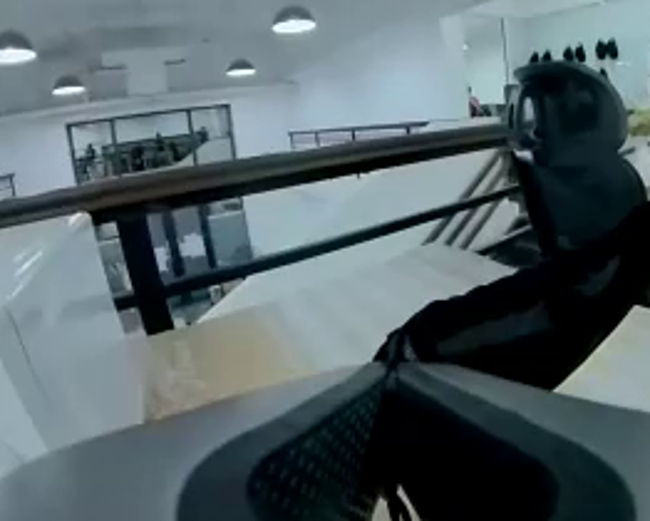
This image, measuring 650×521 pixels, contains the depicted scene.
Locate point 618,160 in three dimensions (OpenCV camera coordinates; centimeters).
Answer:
(40.0, -12.4, 40.4)

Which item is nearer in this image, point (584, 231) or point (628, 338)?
point (628, 338)

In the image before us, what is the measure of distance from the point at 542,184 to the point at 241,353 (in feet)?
2.225

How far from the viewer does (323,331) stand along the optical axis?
2.004 feet

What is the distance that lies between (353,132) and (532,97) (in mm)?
5078

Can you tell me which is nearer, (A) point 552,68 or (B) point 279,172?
(A) point 552,68

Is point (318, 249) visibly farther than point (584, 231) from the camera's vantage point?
Yes

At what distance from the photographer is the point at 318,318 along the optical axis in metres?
0.653

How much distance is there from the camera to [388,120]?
4835 mm

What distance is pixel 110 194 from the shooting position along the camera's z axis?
0.664 m

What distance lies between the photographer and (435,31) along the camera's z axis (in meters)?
3.645

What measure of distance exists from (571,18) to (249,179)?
4980mm

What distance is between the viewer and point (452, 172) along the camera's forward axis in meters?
3.092

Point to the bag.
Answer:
(542,289)

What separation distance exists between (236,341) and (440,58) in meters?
4.236

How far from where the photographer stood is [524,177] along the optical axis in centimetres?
80.1

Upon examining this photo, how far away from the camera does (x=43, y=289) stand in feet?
0.781

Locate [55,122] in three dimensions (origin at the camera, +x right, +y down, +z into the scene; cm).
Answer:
(-442.8, -201.0, 525.4)
